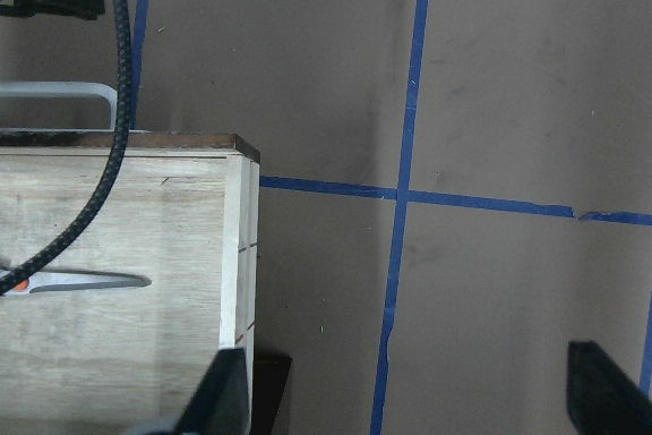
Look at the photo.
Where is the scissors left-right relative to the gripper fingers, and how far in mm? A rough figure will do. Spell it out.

Two hundred twenty-two millimetres to the left.

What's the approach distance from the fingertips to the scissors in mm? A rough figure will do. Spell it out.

One hundred seventy-eight millimetres.

